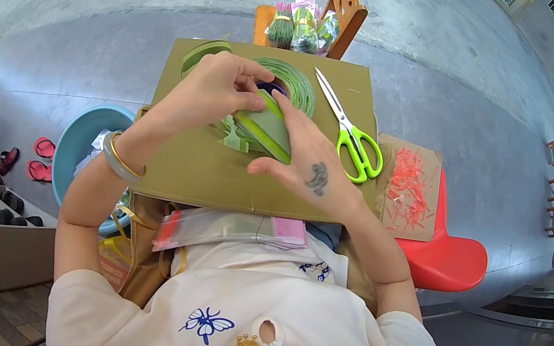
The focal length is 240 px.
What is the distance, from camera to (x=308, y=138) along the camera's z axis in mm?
252

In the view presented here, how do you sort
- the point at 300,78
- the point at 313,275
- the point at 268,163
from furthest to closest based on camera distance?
the point at 300,78
the point at 313,275
the point at 268,163

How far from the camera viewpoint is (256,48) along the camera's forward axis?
1.627 feet

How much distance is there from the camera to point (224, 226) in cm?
41.8

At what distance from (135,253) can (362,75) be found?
1.881ft

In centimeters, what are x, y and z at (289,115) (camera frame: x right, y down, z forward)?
(1.5, -6.3, 26.1)

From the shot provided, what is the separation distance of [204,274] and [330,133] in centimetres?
32.5

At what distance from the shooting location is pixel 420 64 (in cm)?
116.7

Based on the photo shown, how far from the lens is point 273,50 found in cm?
49.3

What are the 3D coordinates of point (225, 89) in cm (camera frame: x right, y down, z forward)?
(-4.7, -7.7, 21.1)

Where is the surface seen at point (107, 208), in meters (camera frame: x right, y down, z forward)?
(-0.192, 0.045, 0.227)

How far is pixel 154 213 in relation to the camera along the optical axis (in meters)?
0.43

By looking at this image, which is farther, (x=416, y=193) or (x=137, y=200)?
(x=416, y=193)

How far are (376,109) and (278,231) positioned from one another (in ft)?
3.04

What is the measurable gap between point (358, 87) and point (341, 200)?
0.33m

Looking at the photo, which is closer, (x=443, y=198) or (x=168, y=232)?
(x=168, y=232)

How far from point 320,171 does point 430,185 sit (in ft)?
2.00

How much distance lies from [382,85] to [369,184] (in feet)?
2.91

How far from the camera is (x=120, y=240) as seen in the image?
0.51 m

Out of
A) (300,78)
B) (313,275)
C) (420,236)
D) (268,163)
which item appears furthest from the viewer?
(420,236)

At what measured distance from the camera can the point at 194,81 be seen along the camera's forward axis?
0.636ft

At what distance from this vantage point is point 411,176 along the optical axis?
655 millimetres
